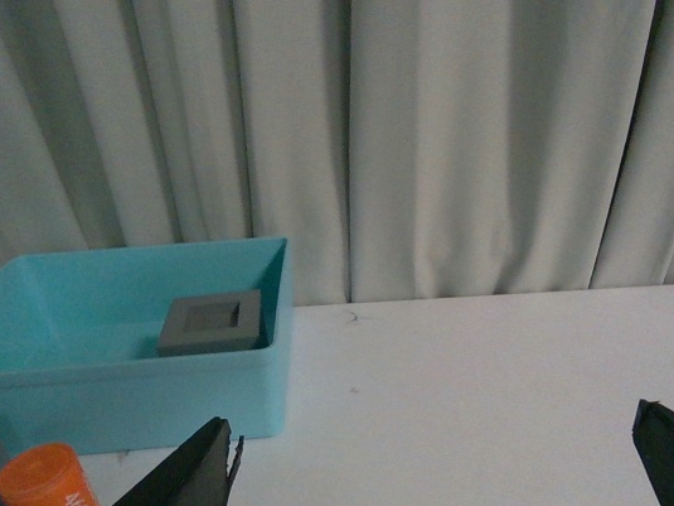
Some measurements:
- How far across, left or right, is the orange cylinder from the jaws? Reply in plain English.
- 0.218 meters to the left, roughly.
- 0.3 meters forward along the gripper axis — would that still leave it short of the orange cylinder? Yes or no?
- No
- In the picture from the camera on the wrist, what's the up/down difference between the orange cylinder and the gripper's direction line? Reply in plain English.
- The orange cylinder is 0.186 meters down.
